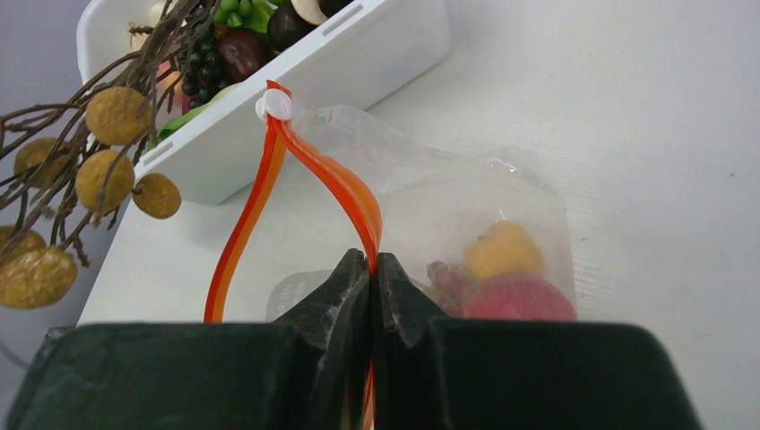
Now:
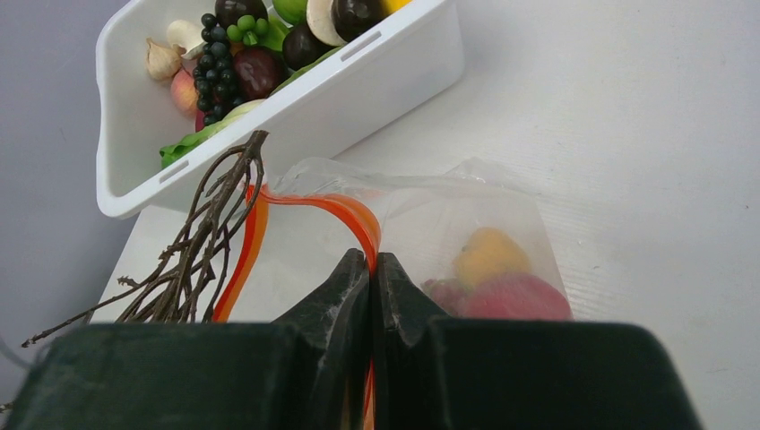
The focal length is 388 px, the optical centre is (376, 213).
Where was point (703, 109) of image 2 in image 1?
[690, 76]
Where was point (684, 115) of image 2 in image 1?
[671, 83]
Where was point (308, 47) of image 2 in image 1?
[293, 28]
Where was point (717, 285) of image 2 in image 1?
[704, 251]
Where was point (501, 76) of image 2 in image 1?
[488, 51]
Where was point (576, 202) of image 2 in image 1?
[565, 174]
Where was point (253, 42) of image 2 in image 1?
[237, 24]
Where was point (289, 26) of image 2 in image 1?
[274, 7]
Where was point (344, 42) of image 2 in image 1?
[327, 18]
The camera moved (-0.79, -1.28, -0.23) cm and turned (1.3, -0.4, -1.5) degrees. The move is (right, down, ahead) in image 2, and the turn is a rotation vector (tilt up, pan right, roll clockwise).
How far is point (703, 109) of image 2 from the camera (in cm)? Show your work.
Same point in image 1: (690, 76)
Lens distortion: small
Without the rotation = (690, 76) rotated by (-1.3, 0.4, 1.5) degrees = (695, 93)
Disparity in y = 93 - 109 = -16 px
Pixels from centre = 93 - 213 = -120 px
Depth = (focal length · move down - pixels from centre · move ahead) / disparity = (388 · (-1.28) - (-120) · (-0.23)) / (-16) = (-496.64 - 27.6) / (-16) = -524.24 / (-16) = 32.8 cm
